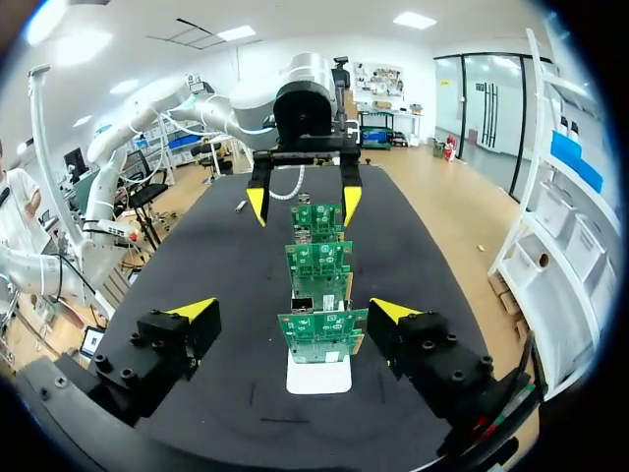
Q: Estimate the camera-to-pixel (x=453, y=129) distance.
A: 2.95 m.
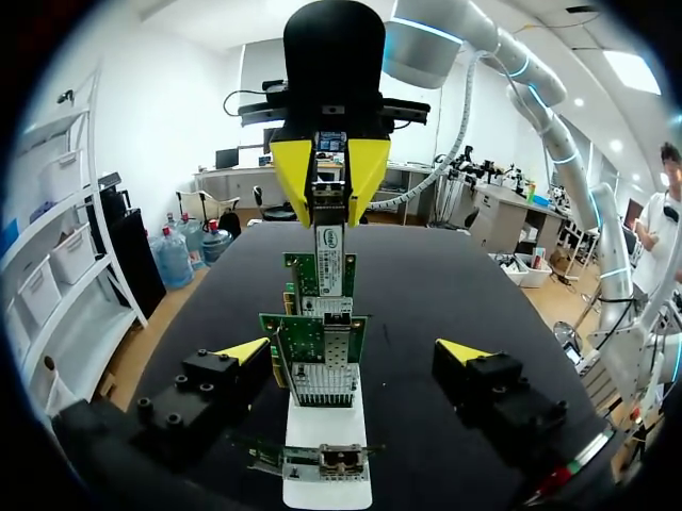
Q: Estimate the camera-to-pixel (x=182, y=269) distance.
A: 1.39 m.
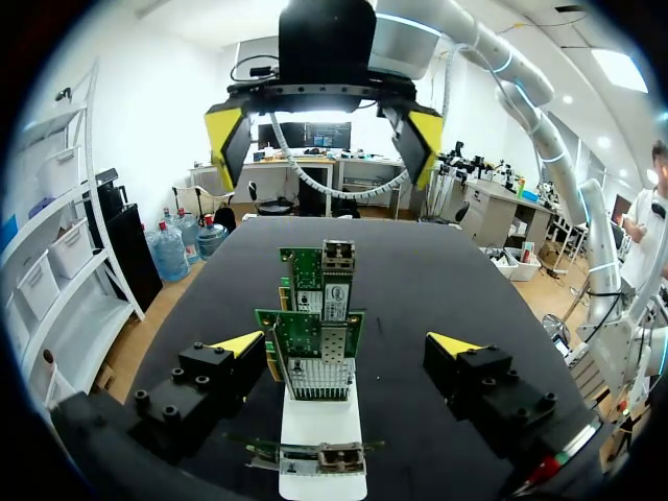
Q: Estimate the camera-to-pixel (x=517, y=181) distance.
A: 2.09 m.
